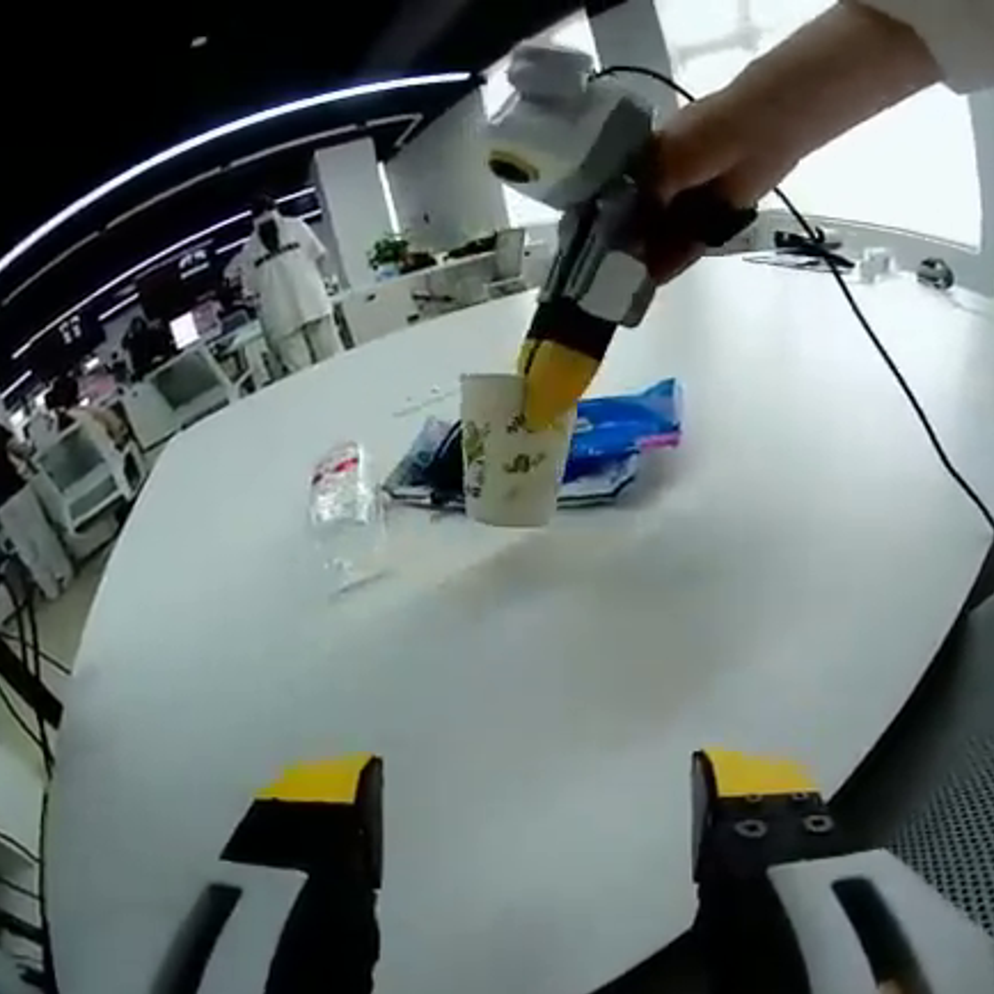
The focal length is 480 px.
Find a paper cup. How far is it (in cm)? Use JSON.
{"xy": [514, 463], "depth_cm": 25.0}
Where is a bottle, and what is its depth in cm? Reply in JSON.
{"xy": [346, 505], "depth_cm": 31.0}
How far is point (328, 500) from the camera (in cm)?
31.6
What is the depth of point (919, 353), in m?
0.508
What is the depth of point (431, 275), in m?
3.275
